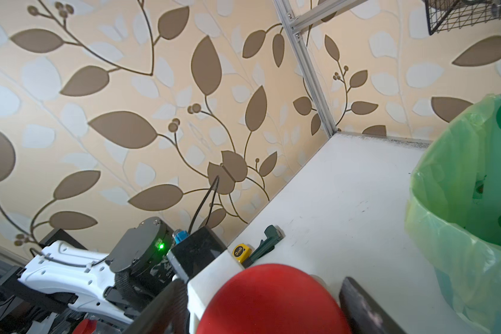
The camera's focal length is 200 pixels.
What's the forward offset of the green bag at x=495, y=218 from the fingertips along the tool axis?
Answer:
about 7.7 inches
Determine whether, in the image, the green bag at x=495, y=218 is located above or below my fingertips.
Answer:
above
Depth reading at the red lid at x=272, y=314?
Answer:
about 3.0 inches
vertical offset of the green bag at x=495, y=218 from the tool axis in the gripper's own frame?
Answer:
4.4 inches down
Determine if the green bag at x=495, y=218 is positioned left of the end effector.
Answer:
nope
